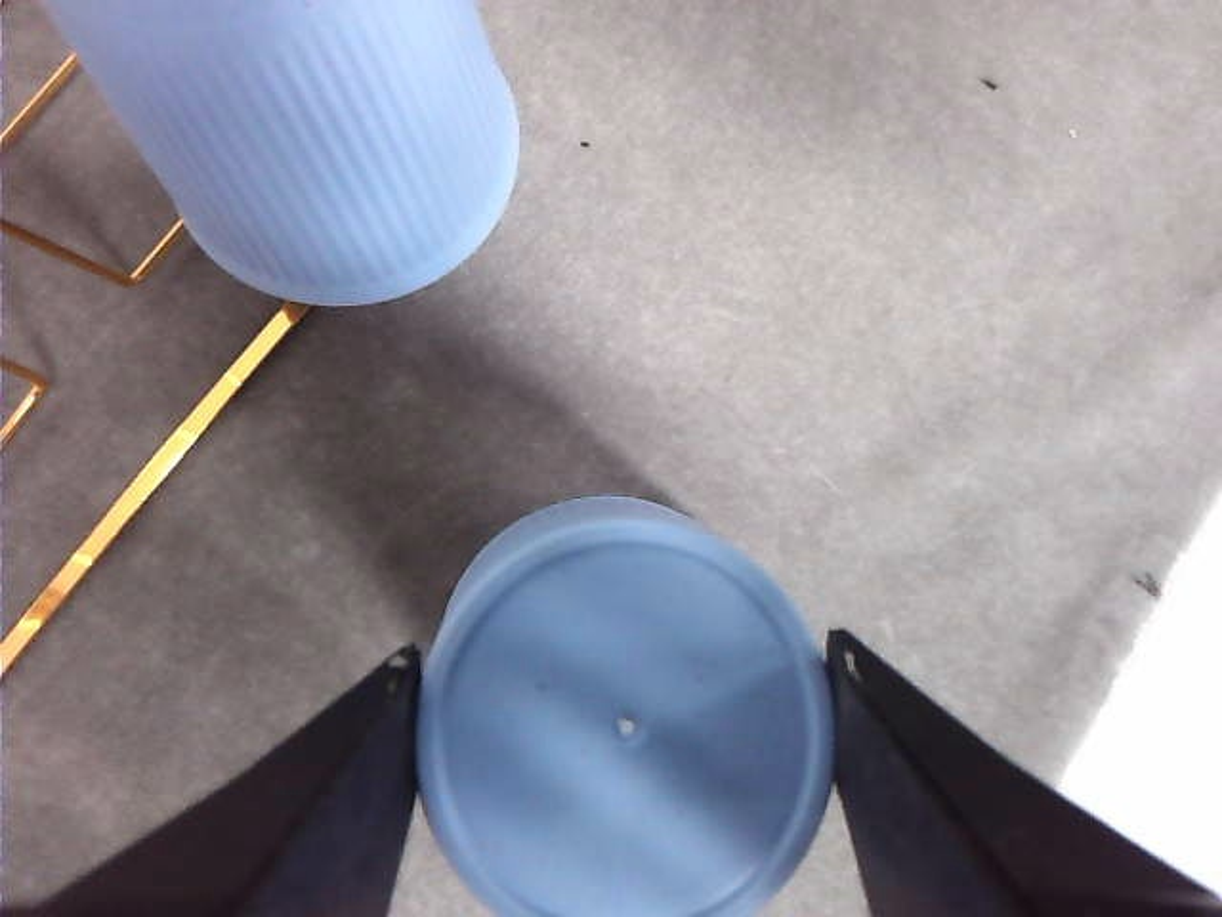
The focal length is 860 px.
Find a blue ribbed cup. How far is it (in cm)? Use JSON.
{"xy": [329, 142], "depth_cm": 15.8}
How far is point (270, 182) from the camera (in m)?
0.163
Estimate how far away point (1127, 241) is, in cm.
27.1
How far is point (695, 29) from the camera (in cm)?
27.1
